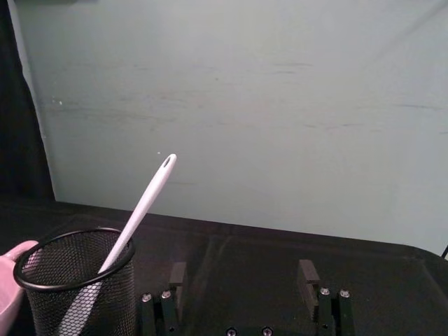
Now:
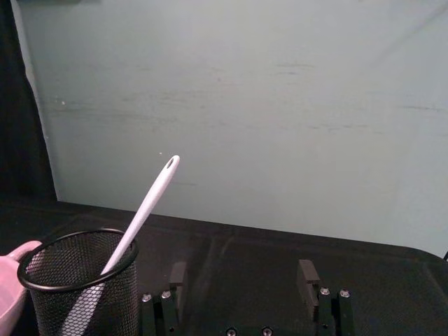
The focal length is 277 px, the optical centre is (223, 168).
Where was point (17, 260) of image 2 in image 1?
[14, 259]
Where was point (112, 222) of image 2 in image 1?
[109, 222]
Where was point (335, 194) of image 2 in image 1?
[334, 194]
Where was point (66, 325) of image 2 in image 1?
[63, 324]
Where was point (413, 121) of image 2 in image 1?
[411, 120]
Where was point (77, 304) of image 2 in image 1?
[74, 303]
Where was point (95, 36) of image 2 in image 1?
[93, 35]
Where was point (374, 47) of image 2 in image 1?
[372, 46]
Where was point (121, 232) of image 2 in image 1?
[118, 231]
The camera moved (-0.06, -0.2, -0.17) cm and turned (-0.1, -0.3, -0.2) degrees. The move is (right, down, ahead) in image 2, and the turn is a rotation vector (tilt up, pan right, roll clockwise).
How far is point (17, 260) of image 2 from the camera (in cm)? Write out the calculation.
Match in image 1: (14, 259)
Lens distortion: small
Without the rotation = (14, 259) rotated by (0.1, 0.3, 0.2) degrees = (16, 257)
Parallax in y = 257 - 260 = -3 px, too small to triangulate
Estimated depth ≈ 29.2 cm
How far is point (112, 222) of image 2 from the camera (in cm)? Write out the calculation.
Match in image 1: (109, 222)
Lens distortion: small
Without the rotation = (109, 222) rotated by (0.1, 0.3, 0.2) degrees = (111, 221)
Parallax in x = 111 - 112 = -1 px, too small to triangulate
Estimated depth ≈ 48.6 cm
